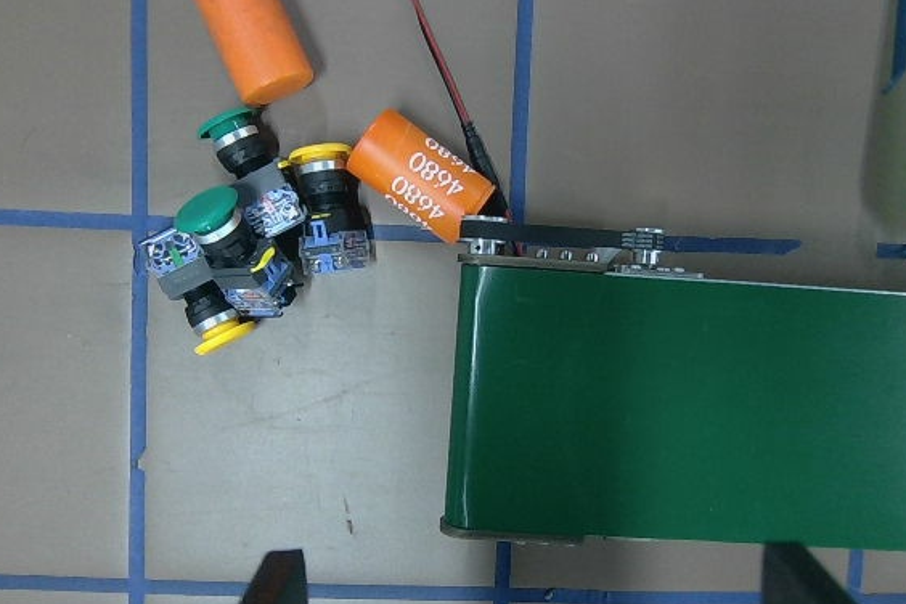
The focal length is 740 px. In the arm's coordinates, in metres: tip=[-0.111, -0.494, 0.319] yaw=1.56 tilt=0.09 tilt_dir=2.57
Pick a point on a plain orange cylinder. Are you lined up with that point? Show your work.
Plain orange cylinder: pixel (248, 21)
Spot straight below the gripper: (475, 382)
Error right in the image ≈ -0.123 m
Error up in the image ≈ 0.206 m
Image right, in the arm's axes = (cos(yaw), sin(yaw)) = (cos(1.56), sin(1.56)) = (0.011, 1.000)
Image up, in the arm's axes = (-sin(yaw), cos(yaw)) = (-1.000, 0.011)
Move = error right × image right + error up × image up = -0.123 × (0.011, 1.000) + 0.206 × (-1.000, 0.011) = (-0.207, -0.121) m
Goal = tip + move = (-0.111, -0.494) + (-0.207, -0.121) = (-0.318, -0.615) m
Length of the move = √((-0.207)² + (-0.121)²) = 0.240 m
Lined up (within 0.02 m)? 0.240 ≥ 0.02, so no
